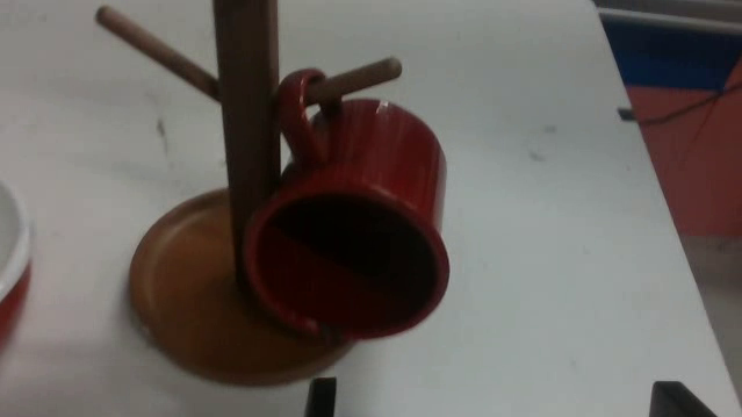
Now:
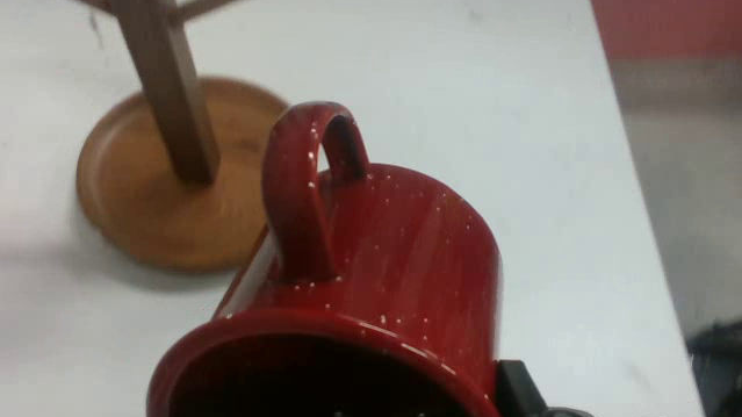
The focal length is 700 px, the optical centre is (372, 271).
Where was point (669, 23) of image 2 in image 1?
[687, 203]
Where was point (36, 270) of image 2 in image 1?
[70, 366]
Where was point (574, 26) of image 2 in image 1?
[638, 177]
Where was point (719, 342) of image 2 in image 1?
out of view
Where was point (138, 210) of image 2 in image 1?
[191, 312]
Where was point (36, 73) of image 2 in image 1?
[98, 170]
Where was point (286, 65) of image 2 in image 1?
hidden
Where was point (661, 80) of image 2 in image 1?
hidden
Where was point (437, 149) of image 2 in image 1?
[504, 280]
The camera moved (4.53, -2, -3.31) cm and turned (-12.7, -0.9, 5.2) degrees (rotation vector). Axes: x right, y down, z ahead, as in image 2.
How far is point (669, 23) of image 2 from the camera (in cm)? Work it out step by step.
Same point in image 1: (687, 203)
Lens distortion: small
Corrected for the turn = (687, 203) rotated by (12.7, 0.9, -5.2) degrees = (702, 8)
Shift in x = 702 - 669 = 33 px
Pixels from centre = 702 - 372 = 330 px
Depth = (focal length × move right - pixels from centre × move ahead) / shift = (700 × 4.53 - 330 × (-3.31)) / 33 = (3171 - (-1092.3)) / 33 = 4263.3 / 33 = 129.2 cm
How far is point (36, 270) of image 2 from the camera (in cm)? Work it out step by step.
Same point in image 1: (70, 366)
Lens distortion: small
Corrected for the turn = (70, 366) rotated by (12.7, 0.9, -5.2) degrees = (88, 236)
Shift in x = 88 - 36 = 52 px
Pixels from centre = 88 - 372 = -284 px
Depth = (focal length × move right - pixels from centre × move ahead) / shift = (700 × 4.53 - (-284) × (-3.31)) / 52 = (3171 - 940.04) / 52 = 2230.96 / 52 = 42.9 cm
